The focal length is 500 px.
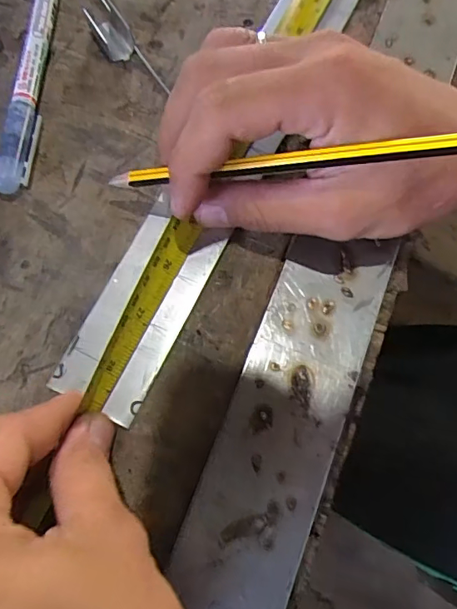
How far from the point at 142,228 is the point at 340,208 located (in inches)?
3.59

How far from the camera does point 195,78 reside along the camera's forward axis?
7.28 inches

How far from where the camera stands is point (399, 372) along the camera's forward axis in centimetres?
35.4

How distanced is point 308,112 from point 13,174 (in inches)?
5.63

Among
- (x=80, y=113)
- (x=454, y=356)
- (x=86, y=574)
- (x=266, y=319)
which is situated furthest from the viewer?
(x=454, y=356)

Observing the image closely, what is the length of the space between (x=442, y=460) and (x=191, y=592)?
0.188 meters

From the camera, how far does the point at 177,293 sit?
22.3cm

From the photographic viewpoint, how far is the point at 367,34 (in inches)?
10.81

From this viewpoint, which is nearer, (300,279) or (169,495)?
(169,495)

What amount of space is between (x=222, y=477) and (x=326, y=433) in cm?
4.6

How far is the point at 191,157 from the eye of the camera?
0.180 metres

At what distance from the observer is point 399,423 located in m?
0.324

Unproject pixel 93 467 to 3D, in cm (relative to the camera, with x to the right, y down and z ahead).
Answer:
(-4.6, 5.6, 17.2)

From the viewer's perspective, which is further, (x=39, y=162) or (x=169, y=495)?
(x=39, y=162)

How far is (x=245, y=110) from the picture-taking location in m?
0.169

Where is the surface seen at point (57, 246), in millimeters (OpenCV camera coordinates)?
(-79, -27, 230)

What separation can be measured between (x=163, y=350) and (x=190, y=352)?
0.038 feet

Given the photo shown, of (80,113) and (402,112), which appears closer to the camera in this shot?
(402,112)

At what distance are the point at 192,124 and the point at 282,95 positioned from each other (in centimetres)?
3.2

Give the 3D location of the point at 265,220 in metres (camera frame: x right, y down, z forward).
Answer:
(0.015, -0.035, 0.210)

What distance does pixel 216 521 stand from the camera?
0.645ft

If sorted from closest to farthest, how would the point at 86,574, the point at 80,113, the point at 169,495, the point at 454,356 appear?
the point at 86,574
the point at 169,495
the point at 80,113
the point at 454,356

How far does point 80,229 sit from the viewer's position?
23.3 cm
